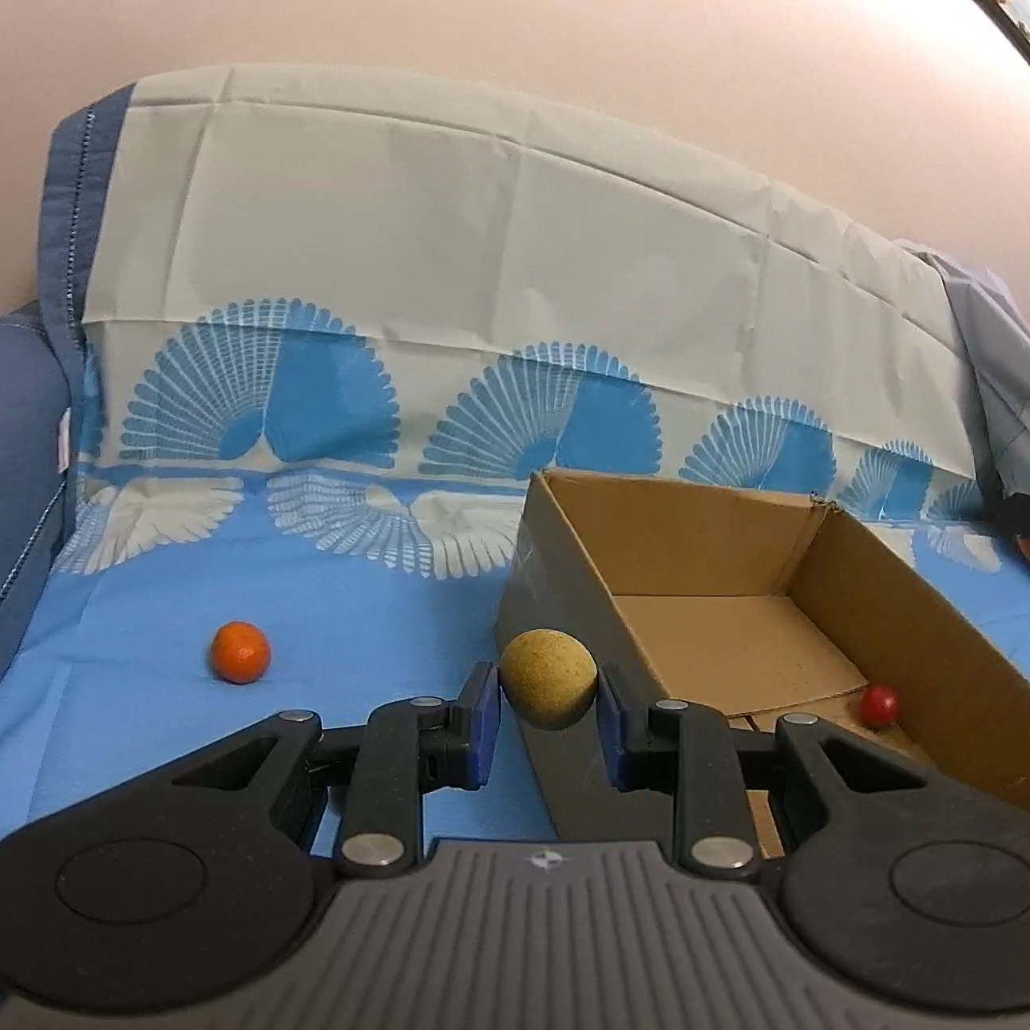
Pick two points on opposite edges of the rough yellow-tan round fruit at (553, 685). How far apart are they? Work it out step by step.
Actual size ≈ 2.7 cm
Edges: (526, 631), (573, 724)
Size in pixels = sqrt((573 - 526)^2 + (724 - 631)^2) = 104 px
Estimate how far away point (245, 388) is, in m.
0.481
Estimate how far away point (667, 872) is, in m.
0.057
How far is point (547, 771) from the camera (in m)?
0.321
